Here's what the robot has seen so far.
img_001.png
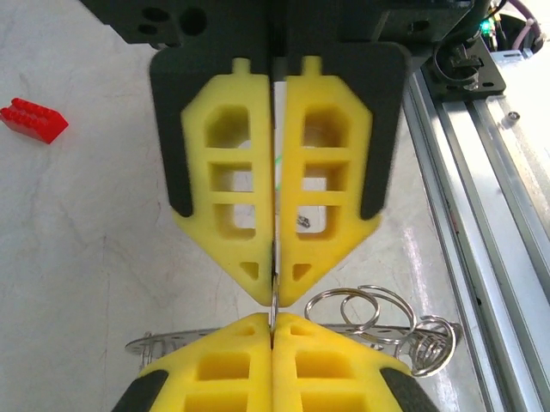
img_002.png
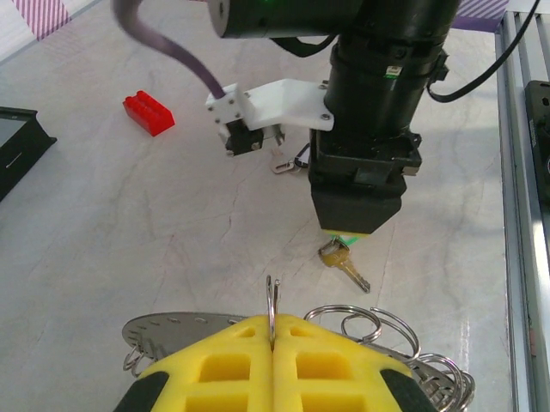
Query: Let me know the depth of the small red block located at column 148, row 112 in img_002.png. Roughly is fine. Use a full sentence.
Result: Along the camera's viewing axis, the small red block located at column 148, row 112 in img_002.png is 39 cm out.
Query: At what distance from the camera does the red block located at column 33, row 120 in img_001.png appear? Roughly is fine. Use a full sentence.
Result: The red block located at column 33, row 120 in img_001.png has a depth from the camera of 35 cm.
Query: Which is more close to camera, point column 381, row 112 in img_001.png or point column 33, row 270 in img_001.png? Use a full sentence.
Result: For point column 381, row 112 in img_001.png versus point column 33, row 270 in img_001.png, closer to the camera is point column 381, row 112 in img_001.png.
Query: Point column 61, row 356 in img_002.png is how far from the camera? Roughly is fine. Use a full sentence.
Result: Measured from the camera, point column 61, row 356 in img_002.png is 25 cm away.
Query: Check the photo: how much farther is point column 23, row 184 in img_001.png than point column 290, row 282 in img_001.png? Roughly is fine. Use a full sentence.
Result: Point column 23, row 184 in img_001.png is more remote from the camera than point column 290, row 282 in img_001.png by 24 cm.
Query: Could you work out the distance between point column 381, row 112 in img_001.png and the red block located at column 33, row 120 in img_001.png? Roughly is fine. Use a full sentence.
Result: The distance from point column 381, row 112 in img_001.png to the red block located at column 33, row 120 in img_001.png is 39 cm.
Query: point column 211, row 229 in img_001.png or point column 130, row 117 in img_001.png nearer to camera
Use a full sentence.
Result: In the comparison between point column 211, row 229 in img_001.png and point column 130, row 117 in img_001.png, the closer to the camera is point column 211, row 229 in img_001.png.
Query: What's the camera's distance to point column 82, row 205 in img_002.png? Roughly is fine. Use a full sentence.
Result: The estimated depth of point column 82, row 205 in img_002.png from the camera is 34 cm.
